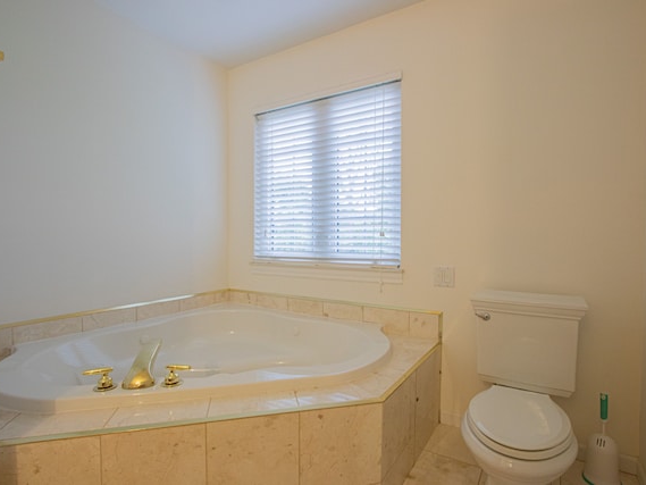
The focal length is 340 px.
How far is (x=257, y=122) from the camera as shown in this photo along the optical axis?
8.86 ft

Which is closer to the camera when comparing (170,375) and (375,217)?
(170,375)

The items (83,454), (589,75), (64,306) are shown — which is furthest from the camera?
(64,306)

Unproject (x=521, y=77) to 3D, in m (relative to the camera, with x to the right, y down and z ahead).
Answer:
(1.02, -0.84, 1.71)

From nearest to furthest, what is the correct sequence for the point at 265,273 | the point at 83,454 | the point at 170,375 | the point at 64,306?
the point at 83,454 → the point at 170,375 → the point at 64,306 → the point at 265,273

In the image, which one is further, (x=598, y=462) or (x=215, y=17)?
(x=215, y=17)

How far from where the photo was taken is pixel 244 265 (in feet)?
9.12

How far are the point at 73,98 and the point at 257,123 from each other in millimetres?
1185

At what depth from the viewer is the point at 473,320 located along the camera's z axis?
1851mm

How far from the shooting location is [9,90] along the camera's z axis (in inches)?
65.7

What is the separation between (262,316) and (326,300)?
49cm

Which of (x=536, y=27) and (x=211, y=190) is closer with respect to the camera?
(x=536, y=27)

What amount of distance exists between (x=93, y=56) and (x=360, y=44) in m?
1.59

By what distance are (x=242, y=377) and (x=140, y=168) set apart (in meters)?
1.59

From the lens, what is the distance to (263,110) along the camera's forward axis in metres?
2.61

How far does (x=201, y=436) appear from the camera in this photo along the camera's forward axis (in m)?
1.11

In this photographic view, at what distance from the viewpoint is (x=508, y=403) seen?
139cm

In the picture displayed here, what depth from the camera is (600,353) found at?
1562mm

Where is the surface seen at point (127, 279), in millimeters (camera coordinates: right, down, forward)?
(-1236, 237, 2173)

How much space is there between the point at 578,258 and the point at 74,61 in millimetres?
2825

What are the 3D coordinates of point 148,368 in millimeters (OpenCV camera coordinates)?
(-701, 506, 1374)

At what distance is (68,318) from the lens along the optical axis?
1894 mm

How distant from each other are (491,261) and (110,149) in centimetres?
230
